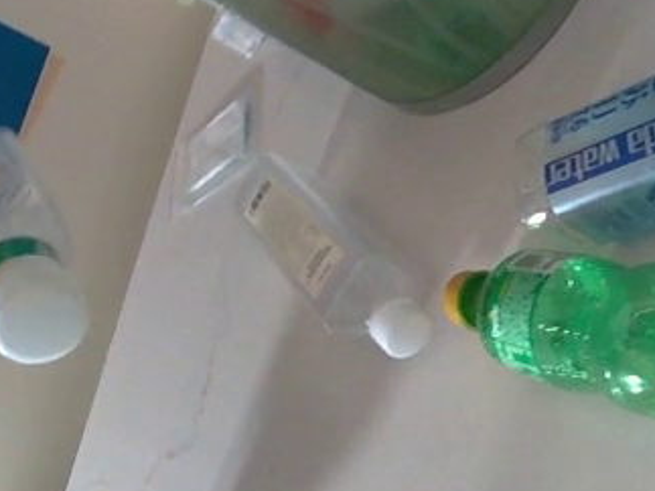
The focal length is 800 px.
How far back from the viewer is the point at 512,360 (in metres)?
0.353

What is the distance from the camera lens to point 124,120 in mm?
885

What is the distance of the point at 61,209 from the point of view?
0.842m

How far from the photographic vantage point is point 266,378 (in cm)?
57.9

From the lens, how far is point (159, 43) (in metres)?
0.913

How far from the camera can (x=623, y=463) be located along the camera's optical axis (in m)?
0.339

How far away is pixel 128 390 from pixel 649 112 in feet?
1.821

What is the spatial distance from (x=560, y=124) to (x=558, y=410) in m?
0.138

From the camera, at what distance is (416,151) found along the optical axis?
53.5 cm

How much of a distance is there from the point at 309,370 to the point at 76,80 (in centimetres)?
47.0

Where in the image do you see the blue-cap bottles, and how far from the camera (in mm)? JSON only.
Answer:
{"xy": [647, 167], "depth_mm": 321}

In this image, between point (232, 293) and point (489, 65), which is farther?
point (232, 293)

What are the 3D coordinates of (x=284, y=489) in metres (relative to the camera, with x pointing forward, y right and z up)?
(0.519, -0.027, -0.159)

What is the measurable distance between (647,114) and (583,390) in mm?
121

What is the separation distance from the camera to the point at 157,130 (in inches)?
35.68

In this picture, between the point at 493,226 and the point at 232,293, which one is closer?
the point at 493,226

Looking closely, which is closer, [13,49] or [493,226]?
[493,226]

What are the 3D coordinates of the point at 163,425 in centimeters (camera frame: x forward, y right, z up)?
(67.2, -13.3, -14.8)
